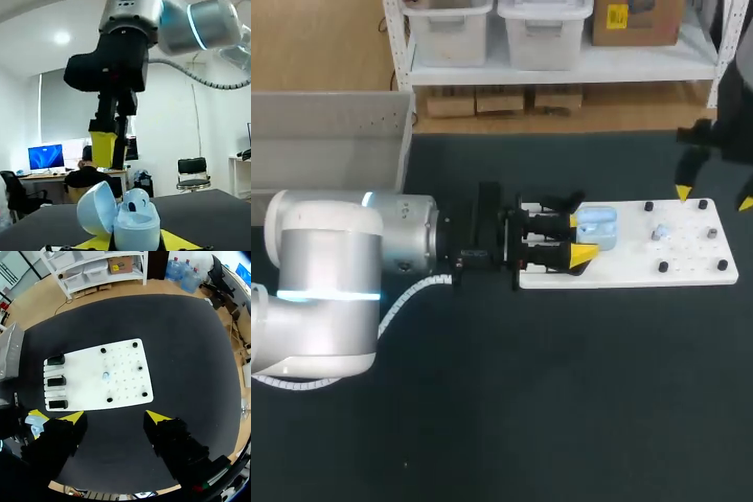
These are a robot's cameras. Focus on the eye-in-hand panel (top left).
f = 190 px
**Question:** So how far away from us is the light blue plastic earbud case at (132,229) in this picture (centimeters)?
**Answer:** approximately 8.1 centimeters

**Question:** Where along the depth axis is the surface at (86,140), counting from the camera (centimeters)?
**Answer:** approximately 288.9 centimeters

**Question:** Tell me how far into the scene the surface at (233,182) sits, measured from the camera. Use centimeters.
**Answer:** approximately 233.5 centimeters

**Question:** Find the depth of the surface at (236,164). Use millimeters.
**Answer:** approximately 2349 millimeters

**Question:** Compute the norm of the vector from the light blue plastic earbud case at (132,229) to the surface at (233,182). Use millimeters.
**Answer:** approximately 2834 millimeters

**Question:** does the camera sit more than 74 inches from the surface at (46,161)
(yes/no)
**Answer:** yes

